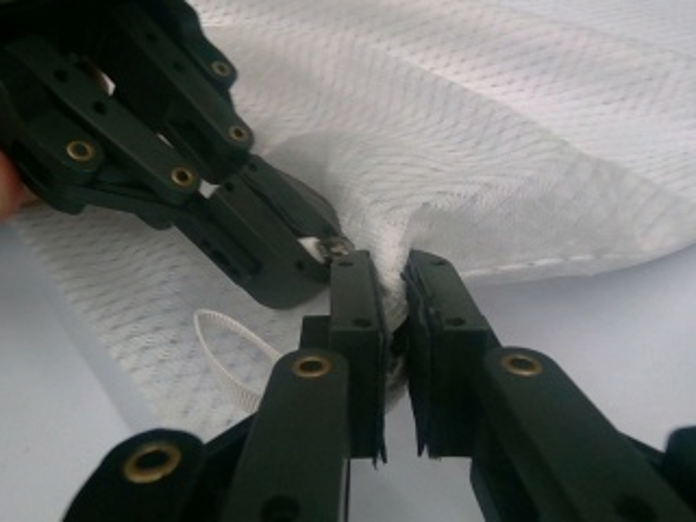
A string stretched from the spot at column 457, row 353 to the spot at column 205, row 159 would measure 10.6cm.
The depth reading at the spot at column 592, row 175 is 17.0cm.
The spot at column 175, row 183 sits 12.7cm from the camera.
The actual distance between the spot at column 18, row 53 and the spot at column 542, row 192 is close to 15.7cm.
